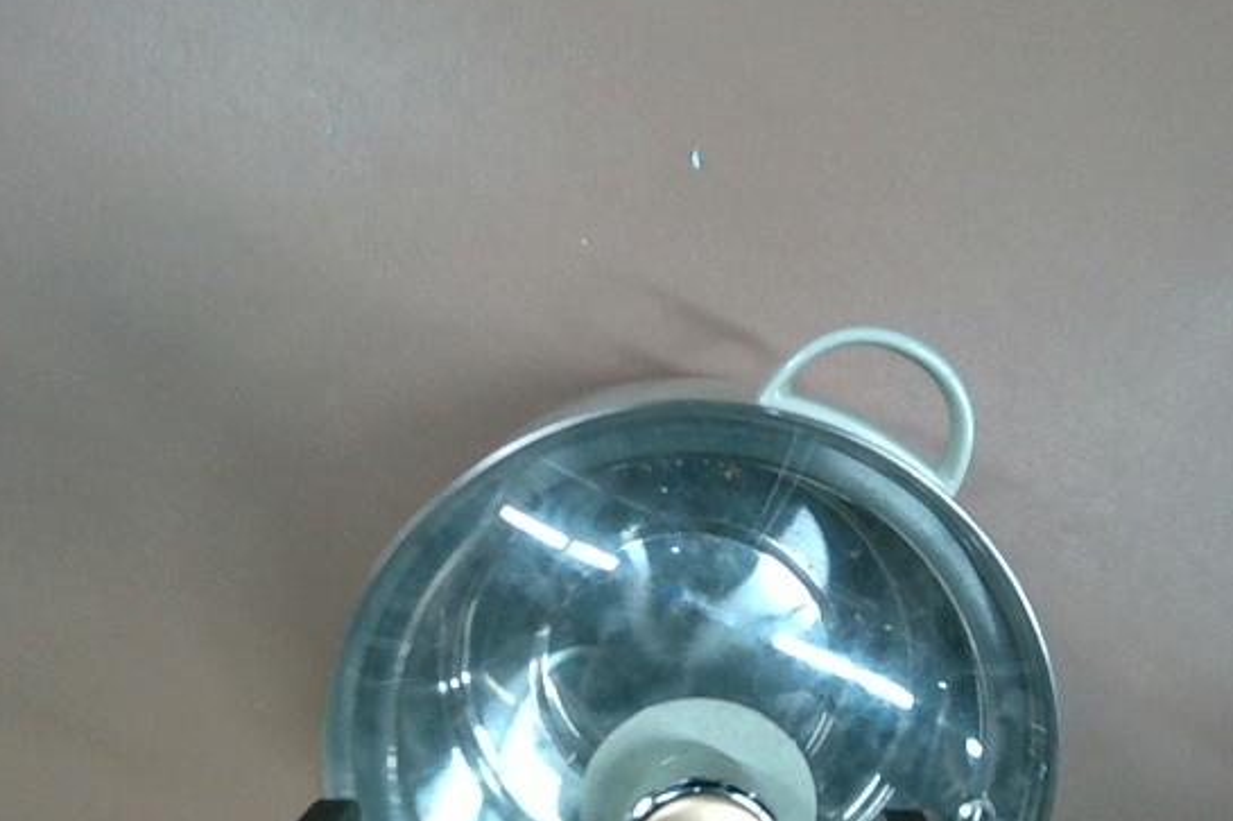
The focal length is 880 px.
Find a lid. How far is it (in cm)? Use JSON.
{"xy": [627, 564], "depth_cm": 33.0}
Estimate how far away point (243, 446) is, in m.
0.403
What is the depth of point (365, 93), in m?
0.378
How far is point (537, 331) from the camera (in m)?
0.396
